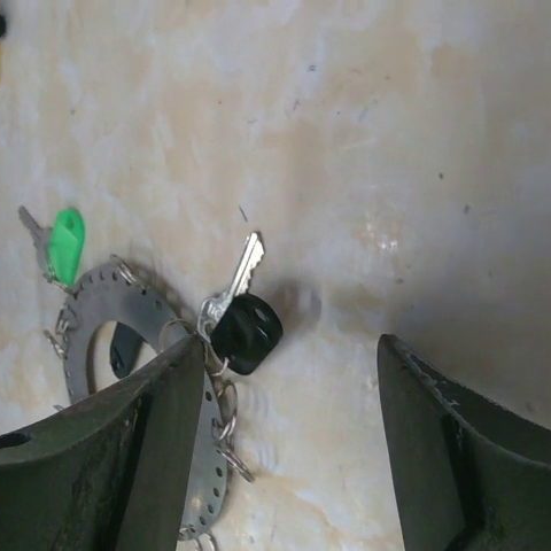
Which sideways error, left or right from the camera's view, does the green tag at pixel [66, 243] have when the gripper is the reference? Left.
From the camera's angle, does the silver key at pixel [251, 243] head right if it's pushed away from the green tag at pixel [66, 243]? Yes.
